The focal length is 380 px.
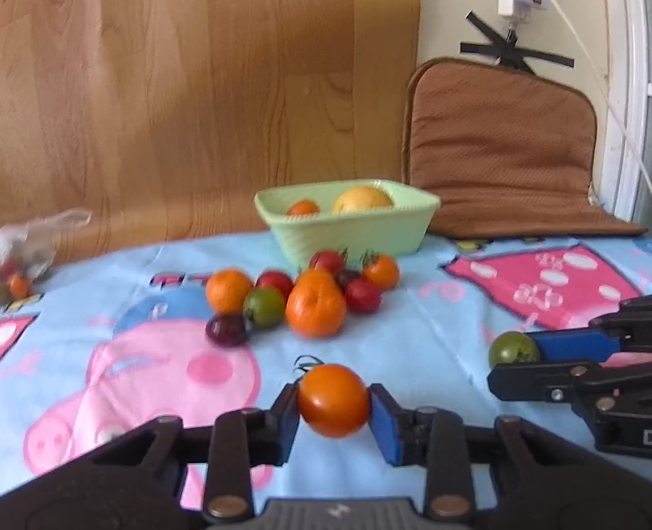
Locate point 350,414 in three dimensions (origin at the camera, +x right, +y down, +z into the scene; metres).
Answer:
(0.009, 0.056, 0.134)

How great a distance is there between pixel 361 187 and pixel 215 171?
0.757ft

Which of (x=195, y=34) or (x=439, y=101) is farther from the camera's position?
(x=439, y=101)

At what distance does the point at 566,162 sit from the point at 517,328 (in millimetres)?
471

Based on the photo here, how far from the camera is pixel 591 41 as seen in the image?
1.558 ft

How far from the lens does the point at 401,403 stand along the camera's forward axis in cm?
19.0

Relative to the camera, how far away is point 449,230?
0.421 metres

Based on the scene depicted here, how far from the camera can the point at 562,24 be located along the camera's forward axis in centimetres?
45.2

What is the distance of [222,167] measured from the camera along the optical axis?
0.490 metres

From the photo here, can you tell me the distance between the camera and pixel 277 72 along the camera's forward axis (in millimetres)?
436

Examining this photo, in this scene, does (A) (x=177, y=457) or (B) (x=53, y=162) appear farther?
(B) (x=53, y=162)

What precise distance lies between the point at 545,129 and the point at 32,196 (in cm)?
81.2

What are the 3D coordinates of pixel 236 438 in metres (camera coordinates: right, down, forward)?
(-0.022, 0.042, 0.083)

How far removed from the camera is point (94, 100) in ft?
1.340

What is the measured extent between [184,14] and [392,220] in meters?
0.372

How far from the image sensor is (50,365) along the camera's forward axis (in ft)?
0.750

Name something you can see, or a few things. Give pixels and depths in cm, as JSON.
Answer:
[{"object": "orange tomato", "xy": [333, 401], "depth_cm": 13.5}, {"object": "wood-grain board", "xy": [178, 84], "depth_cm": 42.1}, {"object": "light green basket", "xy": [355, 231], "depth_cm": 33.7}, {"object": "brown cushion", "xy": [502, 155], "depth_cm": 52.2}]

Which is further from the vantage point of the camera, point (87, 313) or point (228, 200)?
point (228, 200)
